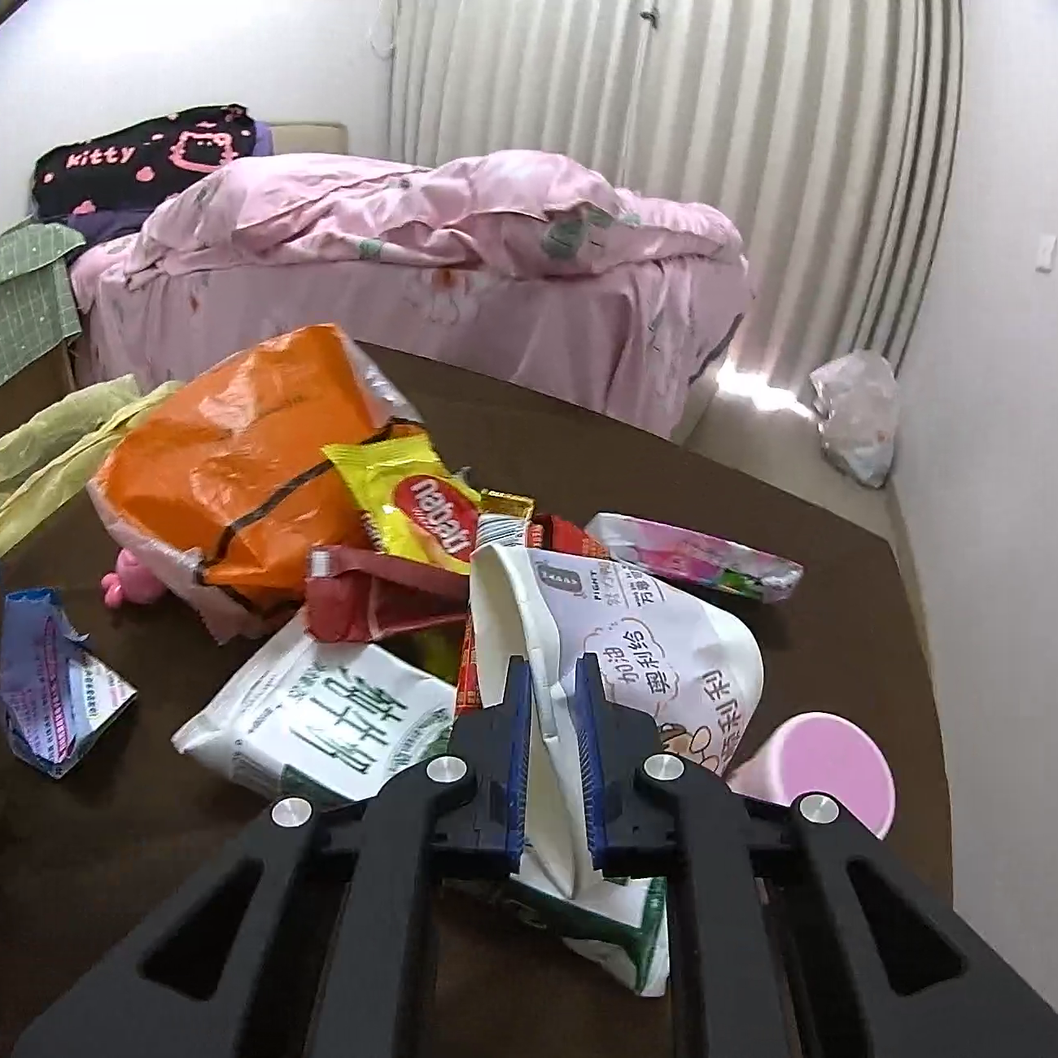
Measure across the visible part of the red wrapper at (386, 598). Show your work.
Actual size: about 2.8 cm
Endpoints: (383, 639), (390, 555)
Apparent size = sqrt((390 - 383)^2 + (639 - 555)^2) = 84 px
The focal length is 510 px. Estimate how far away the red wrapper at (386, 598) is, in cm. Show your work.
Distance from the camera = focal length * actual size / apparent size = 510 * 2.8 / 84 = 17.0 cm
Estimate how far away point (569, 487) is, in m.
0.311
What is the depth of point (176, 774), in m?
0.130
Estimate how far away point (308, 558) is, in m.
0.156
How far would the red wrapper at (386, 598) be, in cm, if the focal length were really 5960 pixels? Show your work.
Distance from the camera = focal length * actual size / apparent size = 5960 * 2.8 / 84 = 198.7 cm
